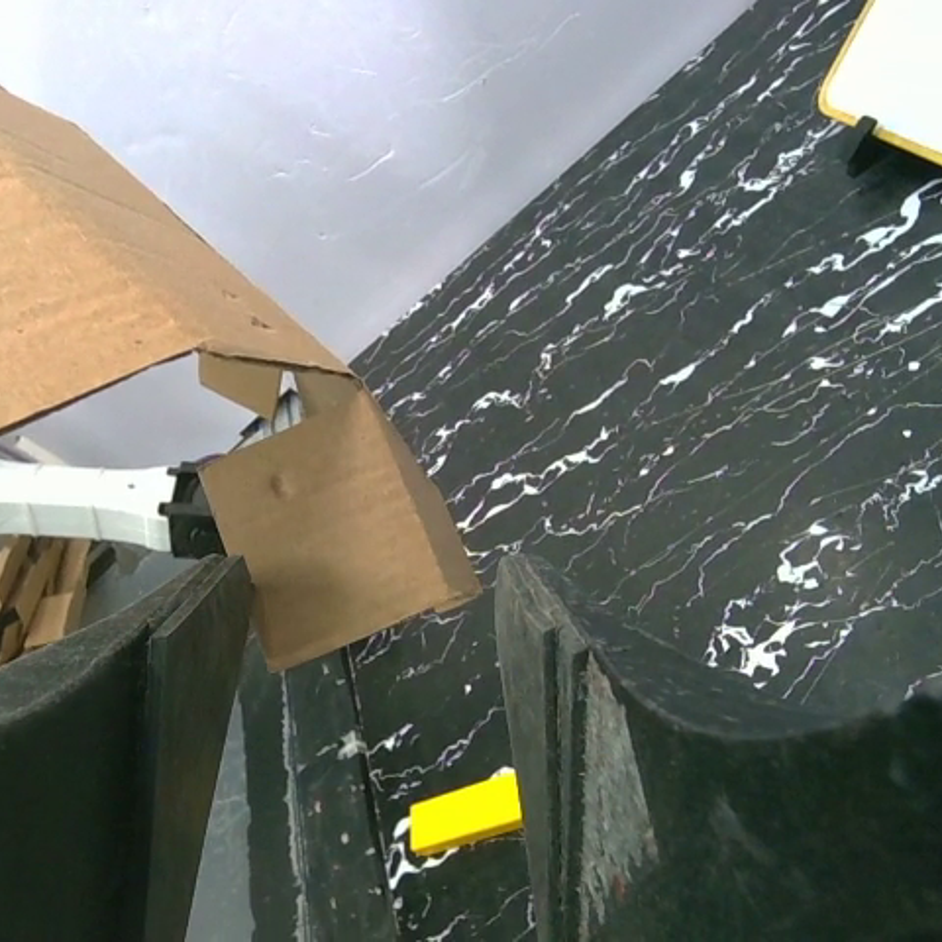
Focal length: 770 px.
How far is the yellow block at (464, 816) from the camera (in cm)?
43.8
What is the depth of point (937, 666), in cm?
36.2
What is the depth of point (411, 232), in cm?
89.7
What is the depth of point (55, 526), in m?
0.685
